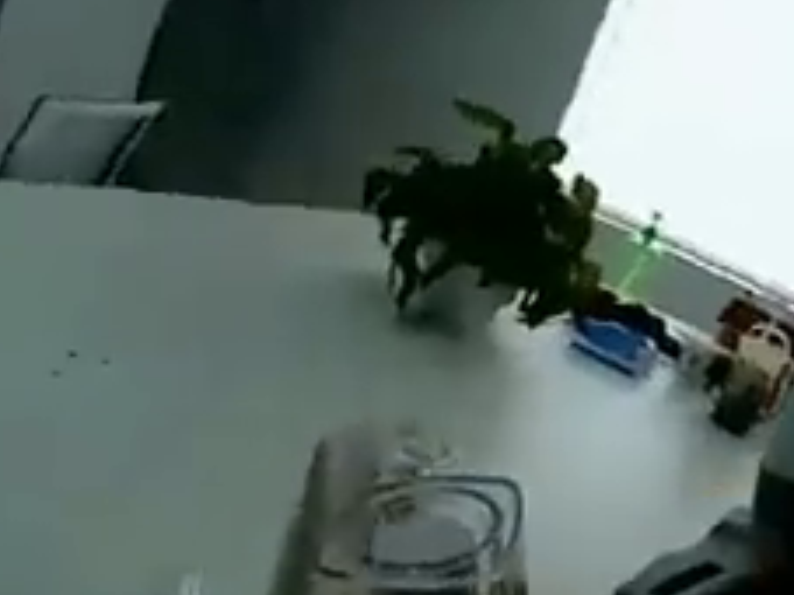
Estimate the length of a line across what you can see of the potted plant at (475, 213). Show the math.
Real size ≈ 34.9 cm
Opposite edges: (372, 213), (592, 213)
Apparent size = 592 - 372 = 220 px
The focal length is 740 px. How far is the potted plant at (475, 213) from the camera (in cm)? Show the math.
Depth = focal length · real size / apparent size = 740 · 34.9 / 220 = 117.4 cm
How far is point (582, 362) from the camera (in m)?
1.272
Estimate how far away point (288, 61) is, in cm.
328.4
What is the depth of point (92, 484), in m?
0.486
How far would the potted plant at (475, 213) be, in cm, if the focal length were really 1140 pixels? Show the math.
Depth = focal length · real size / apparent size = 1140 · 34.9 / 220 = 180.8 cm
